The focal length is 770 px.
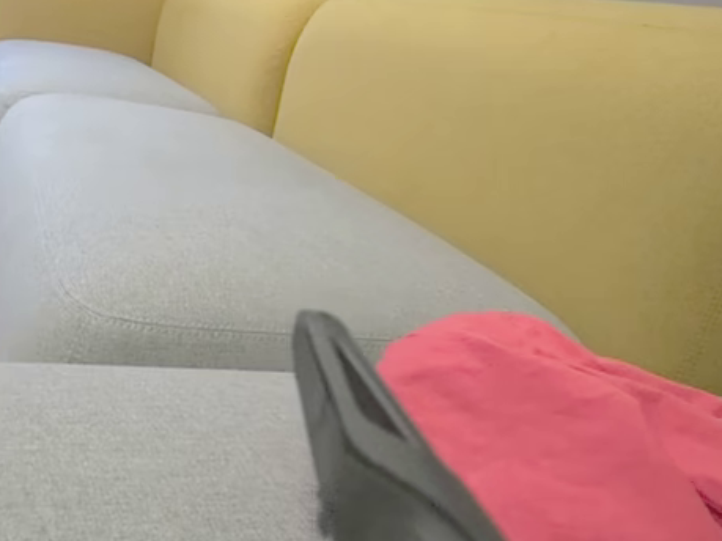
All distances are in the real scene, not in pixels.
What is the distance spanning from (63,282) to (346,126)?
0.877m

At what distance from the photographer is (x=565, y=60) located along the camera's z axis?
1.013 m

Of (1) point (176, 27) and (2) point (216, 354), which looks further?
(1) point (176, 27)

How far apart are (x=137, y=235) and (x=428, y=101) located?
0.626 meters

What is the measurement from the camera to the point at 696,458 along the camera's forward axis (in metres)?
0.308

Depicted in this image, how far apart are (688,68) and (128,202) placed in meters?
0.579

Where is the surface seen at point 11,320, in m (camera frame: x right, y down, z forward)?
(-0.323, 0.047, 0.674)

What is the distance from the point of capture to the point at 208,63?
209.0cm

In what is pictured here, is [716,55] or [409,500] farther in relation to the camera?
[716,55]

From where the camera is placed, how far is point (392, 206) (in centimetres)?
126.7

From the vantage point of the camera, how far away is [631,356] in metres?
0.870

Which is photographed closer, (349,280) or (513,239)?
(349,280)

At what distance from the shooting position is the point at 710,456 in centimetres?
30.9

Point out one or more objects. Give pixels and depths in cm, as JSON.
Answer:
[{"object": "garment", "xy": [640, 526], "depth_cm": 25.9}]

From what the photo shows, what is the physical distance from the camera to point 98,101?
1.417 meters

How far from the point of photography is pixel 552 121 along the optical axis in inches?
39.51

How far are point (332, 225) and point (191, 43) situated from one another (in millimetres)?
1556

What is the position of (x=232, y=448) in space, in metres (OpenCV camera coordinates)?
(-0.061, 0.086, 0.370)
